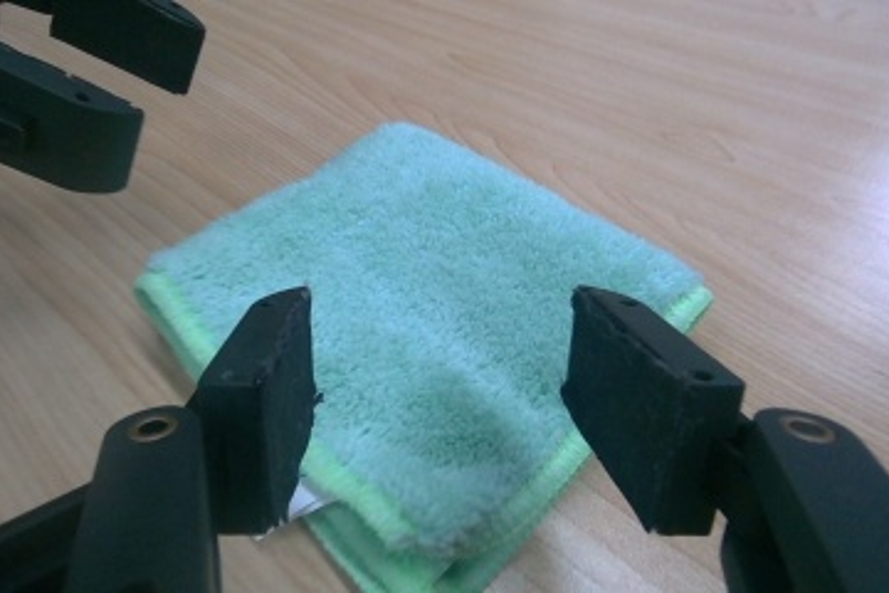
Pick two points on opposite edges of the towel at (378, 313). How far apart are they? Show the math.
Physical span ~ 12.5 cm
Opposite edges: (243, 208), (576, 468)
Span in the image = sqrt((576 - 243)**2 + (468 - 208)**2) = 422 px
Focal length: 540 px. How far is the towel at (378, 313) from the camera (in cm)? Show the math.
Distance = focal length * physical span / span in the image = 540 * 12.5 / 422 = 16.0 cm
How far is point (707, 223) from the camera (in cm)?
19.9
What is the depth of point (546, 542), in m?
0.128
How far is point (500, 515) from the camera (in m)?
0.116
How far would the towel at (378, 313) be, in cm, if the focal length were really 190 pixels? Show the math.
Distance = focal length * physical span / span in the image = 190 * 12.5 / 422 = 5.6 cm
